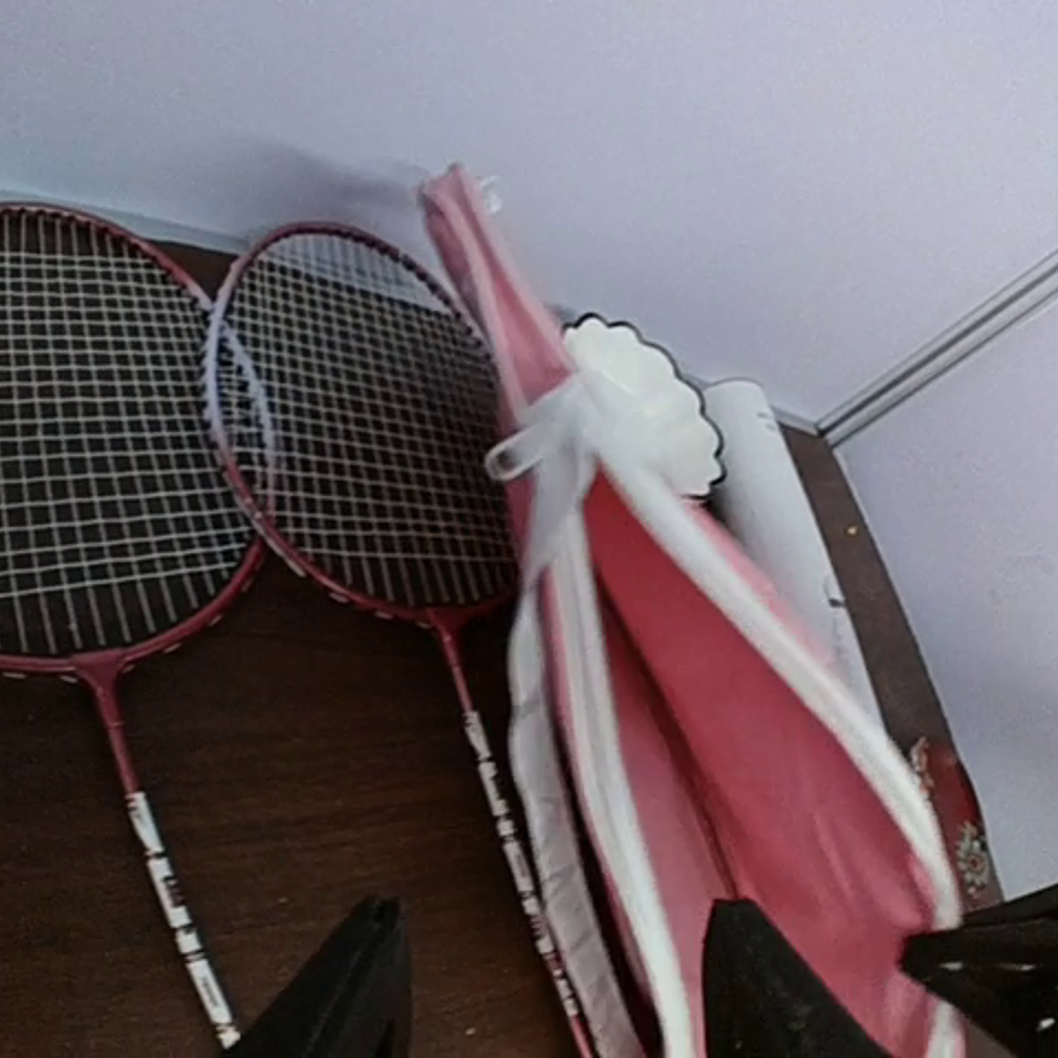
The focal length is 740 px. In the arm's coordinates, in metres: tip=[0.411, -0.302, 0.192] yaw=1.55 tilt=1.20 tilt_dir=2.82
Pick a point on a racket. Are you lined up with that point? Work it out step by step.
Racket: pixel (34, 516)
Where the gripper would land if lowered straight down: (230, 974)
Offset right in the image ~ -0.115 m
Offset up in the image ~ 0.135 m
Image right, in the arm's axes = (cos(yaw), sin(yaw)) = (cos(1.55), sin(1.55)) = (0.021, 1.000)
Image up, in the arm's axes = (-sin(yaw), cos(yaw)) = (-1.000, 0.021)
Move = offset right * image right + offset up * image up = -0.115 * (0.021, 1.000) + 0.135 * (-1.000, 0.021) = (-0.137, -0.112) m
Goal = tip + move = (0.411, -0.302) + (-0.137, -0.112) = (0.274, -0.414) m
Distance to move = sqrt((-0.137)**2 + (-0.112)**2) = 0.177 m
Lined up (within 0.02 m)? 0.177 >= 0.02, so no
